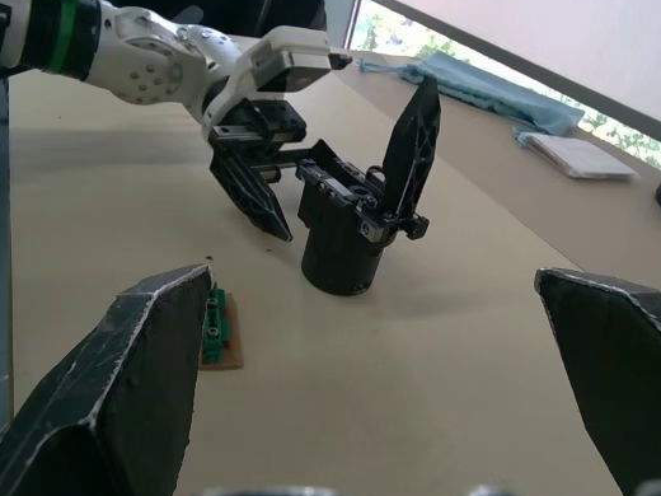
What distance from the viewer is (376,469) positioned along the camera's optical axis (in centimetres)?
20.4

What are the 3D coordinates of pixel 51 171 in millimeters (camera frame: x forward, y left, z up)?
(341, 190, 52)

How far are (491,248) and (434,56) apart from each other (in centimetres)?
56.1

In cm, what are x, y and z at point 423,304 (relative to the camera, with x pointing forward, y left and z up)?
(30.4, -5.7, -3.5)

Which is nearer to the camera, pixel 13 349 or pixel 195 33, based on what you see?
pixel 13 349

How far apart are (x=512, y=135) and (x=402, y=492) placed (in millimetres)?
559

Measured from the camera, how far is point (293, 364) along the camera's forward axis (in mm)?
244

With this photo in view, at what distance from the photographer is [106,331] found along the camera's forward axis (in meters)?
0.070

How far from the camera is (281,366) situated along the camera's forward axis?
241 mm

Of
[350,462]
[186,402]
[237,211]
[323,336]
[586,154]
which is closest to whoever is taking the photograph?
[186,402]

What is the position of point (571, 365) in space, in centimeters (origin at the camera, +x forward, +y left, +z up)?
(9.1, -4.5, -2.2)

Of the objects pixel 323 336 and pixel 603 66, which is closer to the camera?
pixel 323 336

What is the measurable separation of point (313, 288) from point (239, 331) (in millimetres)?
57

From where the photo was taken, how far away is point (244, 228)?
0.334 m

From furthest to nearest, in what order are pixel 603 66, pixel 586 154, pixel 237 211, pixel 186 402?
1. pixel 603 66
2. pixel 586 154
3. pixel 237 211
4. pixel 186 402

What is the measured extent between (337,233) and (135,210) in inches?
5.51

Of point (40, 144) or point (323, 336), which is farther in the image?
point (40, 144)

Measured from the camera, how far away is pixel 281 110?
336 millimetres

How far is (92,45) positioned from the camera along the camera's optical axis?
0.318m

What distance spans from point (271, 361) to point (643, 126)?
79.0 centimetres

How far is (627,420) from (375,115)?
53.2 cm

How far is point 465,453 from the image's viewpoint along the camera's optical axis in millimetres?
218

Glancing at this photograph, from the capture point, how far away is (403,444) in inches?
8.53
